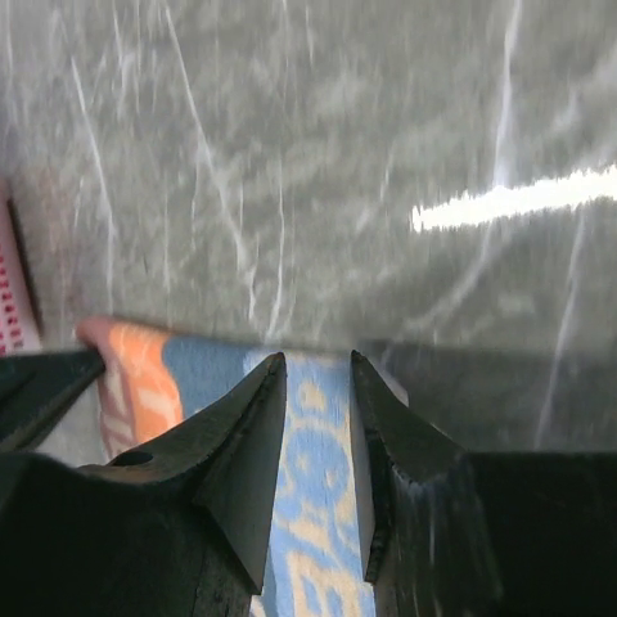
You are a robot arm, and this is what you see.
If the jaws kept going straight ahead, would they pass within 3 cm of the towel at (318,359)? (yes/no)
yes
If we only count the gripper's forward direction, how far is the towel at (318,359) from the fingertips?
1.2 cm
